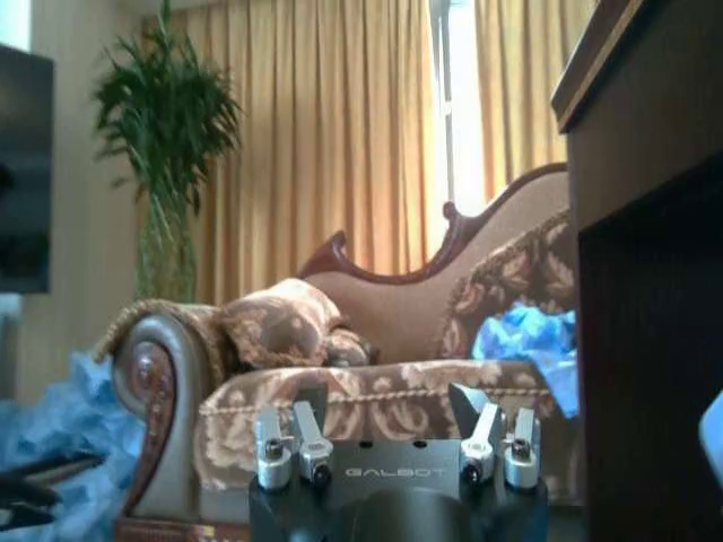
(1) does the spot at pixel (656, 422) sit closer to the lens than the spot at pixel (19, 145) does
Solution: Yep
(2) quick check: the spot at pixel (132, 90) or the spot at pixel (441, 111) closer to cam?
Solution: Between the spot at pixel (132, 90) and the spot at pixel (441, 111), the lens is nearest to the spot at pixel (132, 90).
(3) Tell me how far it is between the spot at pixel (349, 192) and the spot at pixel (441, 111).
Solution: In the real scene, the spot at pixel (349, 192) and the spot at pixel (441, 111) are separated by 2.4 ft, point to point.
